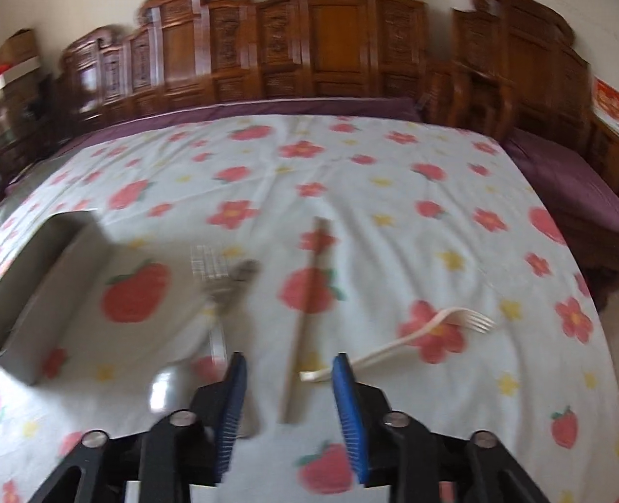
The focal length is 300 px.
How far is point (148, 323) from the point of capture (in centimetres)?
22.4

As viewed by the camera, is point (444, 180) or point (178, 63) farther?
point (178, 63)

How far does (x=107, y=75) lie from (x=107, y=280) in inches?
62.79

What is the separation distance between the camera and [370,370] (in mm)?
190

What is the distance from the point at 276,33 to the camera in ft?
3.217

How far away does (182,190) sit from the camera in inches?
15.00

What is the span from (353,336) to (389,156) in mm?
304

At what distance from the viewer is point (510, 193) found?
358 millimetres

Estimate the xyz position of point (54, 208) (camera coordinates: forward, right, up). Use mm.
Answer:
(417, -483, 102)

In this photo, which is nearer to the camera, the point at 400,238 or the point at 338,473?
the point at 338,473

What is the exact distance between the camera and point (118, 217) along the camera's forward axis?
1.155 ft

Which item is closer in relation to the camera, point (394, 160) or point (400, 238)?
point (400, 238)

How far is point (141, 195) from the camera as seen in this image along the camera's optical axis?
38.7cm

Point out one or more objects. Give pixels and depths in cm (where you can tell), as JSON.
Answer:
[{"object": "metal forks", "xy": [213, 277], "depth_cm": 26.0}, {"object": "chopstick", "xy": [302, 320], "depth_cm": 22.2}, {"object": "plastic fork", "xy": [413, 337], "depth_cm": 20.3}, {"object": "tray", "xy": [23, 311]}]

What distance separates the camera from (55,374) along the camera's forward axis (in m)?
0.182

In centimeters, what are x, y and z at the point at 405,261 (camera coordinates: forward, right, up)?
(26.4, 8.7, -0.8)

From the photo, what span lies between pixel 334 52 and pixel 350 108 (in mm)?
298

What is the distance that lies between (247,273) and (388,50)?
1112 millimetres
